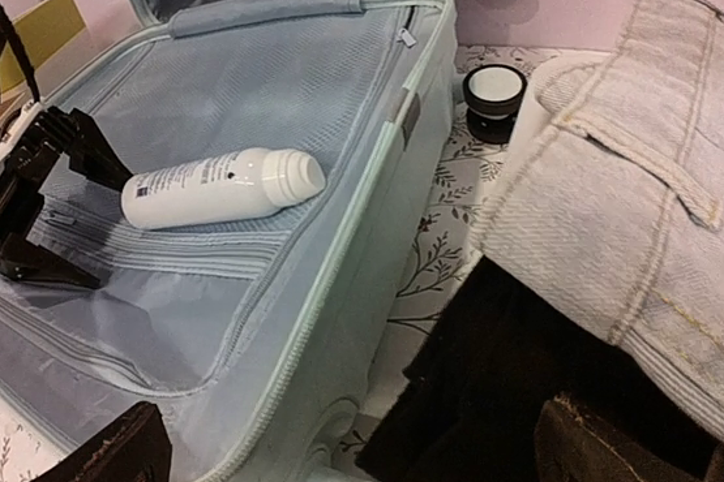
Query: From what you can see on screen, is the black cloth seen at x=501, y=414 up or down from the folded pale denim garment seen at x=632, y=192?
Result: down
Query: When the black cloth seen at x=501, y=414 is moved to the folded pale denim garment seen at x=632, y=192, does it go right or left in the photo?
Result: right
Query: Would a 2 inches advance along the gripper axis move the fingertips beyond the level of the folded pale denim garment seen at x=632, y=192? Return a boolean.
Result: true
